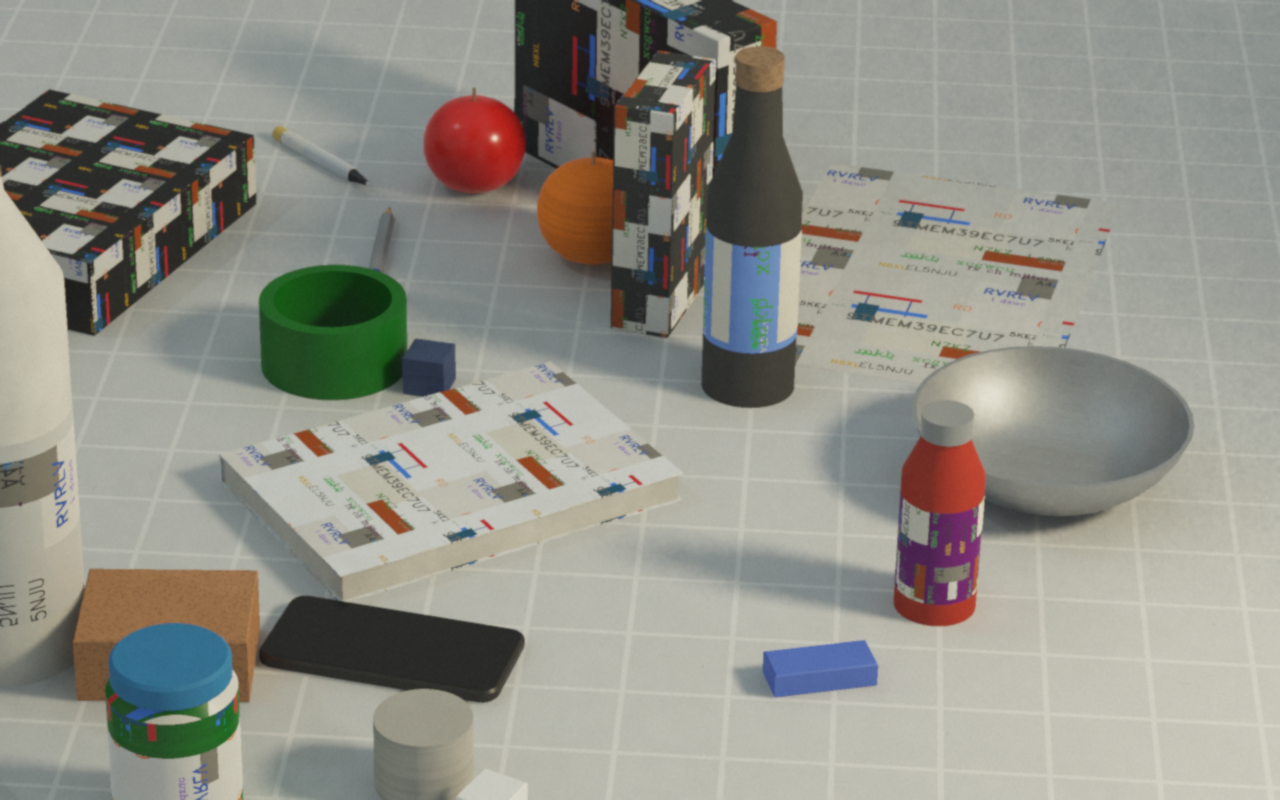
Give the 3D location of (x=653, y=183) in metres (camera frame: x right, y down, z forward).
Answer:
(0.009, -0.139, 2.359)

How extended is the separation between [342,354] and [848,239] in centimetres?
40.8

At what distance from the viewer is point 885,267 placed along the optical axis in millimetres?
2504

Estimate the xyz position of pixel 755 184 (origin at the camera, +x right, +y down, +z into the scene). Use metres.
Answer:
(0.071, -0.133, 2.263)

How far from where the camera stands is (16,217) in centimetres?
194.9

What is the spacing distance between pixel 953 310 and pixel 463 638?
1.702 feet

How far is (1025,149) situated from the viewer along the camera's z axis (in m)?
2.669

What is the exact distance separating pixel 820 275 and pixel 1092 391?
0.259 metres

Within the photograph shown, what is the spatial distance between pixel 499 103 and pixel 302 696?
653 millimetres

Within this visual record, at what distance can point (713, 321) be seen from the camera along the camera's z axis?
2.317 metres

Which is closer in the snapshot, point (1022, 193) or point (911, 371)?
point (911, 371)

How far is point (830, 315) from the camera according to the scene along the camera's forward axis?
96.19 inches

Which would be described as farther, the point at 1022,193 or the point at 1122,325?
the point at 1022,193

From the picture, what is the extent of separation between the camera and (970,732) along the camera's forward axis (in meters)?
2.028

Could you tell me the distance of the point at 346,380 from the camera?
7.635 ft

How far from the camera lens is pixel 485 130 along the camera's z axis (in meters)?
2.551

